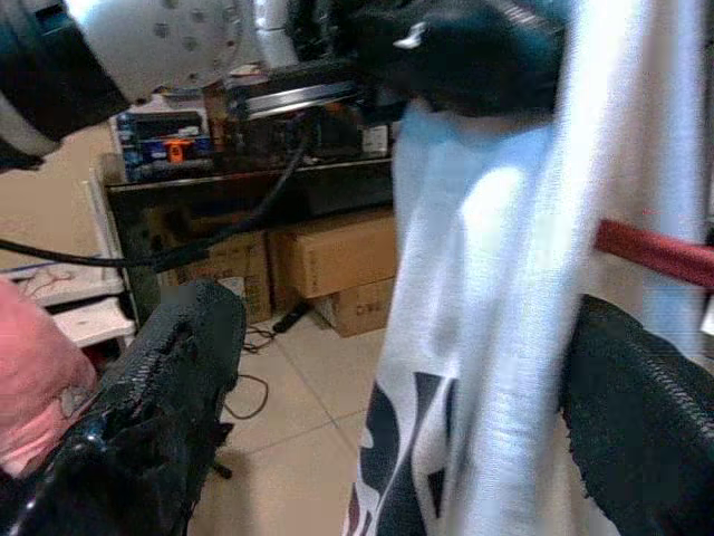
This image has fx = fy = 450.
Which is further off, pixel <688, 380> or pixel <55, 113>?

pixel <55, 113>

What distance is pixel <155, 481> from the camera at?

2.4 inches

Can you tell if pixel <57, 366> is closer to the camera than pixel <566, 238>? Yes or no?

no

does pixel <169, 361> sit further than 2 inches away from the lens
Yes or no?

yes

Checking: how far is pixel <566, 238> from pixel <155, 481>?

3.1 inches

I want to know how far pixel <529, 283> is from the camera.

3.4 inches

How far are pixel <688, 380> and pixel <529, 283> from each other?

1.2 inches

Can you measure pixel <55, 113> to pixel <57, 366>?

29.3 inches

